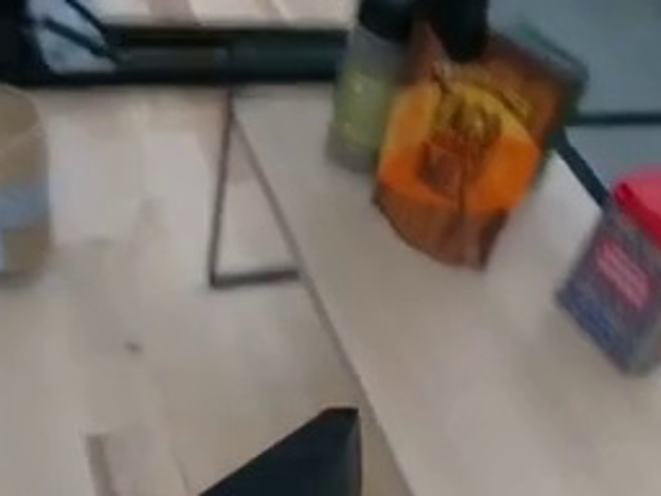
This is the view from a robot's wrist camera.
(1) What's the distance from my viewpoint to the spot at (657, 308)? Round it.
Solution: Somewhere near 37 centimetres.
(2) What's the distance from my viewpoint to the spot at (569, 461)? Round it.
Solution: Somewhere near 36 centimetres.
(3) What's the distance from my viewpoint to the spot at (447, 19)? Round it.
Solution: Somewhere near 36 centimetres.
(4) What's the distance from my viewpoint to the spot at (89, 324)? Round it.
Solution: Somewhere near 55 centimetres.
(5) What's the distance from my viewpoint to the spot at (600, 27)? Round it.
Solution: Somewhere near 275 centimetres.
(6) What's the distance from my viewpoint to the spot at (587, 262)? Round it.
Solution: Somewhere near 40 centimetres.
